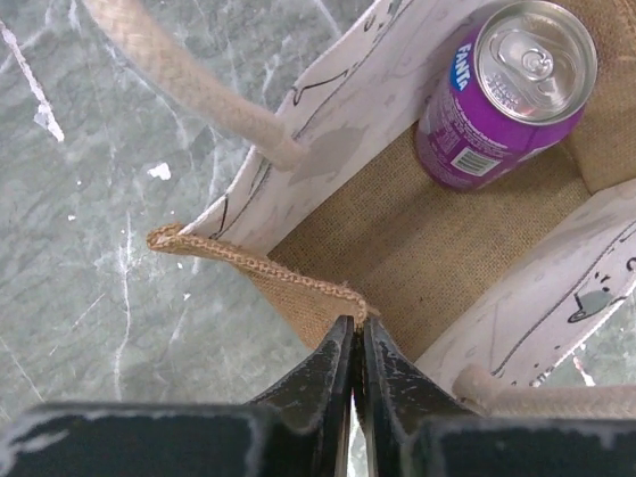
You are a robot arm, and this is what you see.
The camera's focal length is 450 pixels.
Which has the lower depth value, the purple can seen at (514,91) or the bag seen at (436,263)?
the purple can
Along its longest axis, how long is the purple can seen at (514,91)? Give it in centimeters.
11.2 cm
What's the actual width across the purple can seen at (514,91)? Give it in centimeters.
6.0 cm
